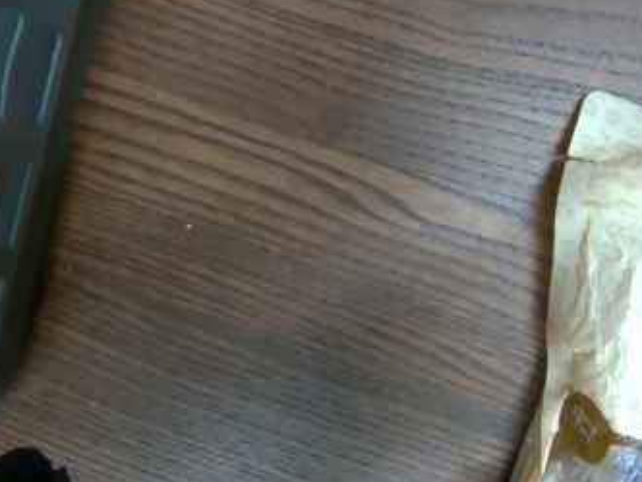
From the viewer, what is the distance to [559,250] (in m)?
0.200

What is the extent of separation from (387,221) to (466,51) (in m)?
0.064

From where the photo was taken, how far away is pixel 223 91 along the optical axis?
226mm

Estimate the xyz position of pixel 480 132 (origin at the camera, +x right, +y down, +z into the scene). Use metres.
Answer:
(0.056, -0.038, 0.217)

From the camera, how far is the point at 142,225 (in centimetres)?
23.4

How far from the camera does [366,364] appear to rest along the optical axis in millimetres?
229

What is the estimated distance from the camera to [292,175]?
226 millimetres

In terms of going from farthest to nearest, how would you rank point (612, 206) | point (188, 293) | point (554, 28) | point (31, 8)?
point (188, 293) → point (554, 28) → point (612, 206) → point (31, 8)

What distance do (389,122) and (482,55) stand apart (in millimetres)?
39

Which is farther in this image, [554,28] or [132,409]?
[132,409]

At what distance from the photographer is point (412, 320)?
226 mm

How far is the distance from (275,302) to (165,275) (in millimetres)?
42

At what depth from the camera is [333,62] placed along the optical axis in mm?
221

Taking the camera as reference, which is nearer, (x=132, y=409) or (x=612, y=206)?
(x=612, y=206)

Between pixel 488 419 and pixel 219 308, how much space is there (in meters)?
0.107

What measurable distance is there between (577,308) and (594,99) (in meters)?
0.072

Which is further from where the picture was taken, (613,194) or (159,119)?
(159,119)

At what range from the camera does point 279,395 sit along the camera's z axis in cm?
23.4

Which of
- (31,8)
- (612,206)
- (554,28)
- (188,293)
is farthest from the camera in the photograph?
(188,293)

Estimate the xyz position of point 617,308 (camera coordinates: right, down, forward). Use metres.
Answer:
(0.091, 0.021, 0.186)

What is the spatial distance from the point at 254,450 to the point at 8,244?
0.371 feet

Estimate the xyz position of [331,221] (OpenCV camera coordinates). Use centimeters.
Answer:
(0.4, -0.7, 22.6)

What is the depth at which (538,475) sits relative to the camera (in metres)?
0.202
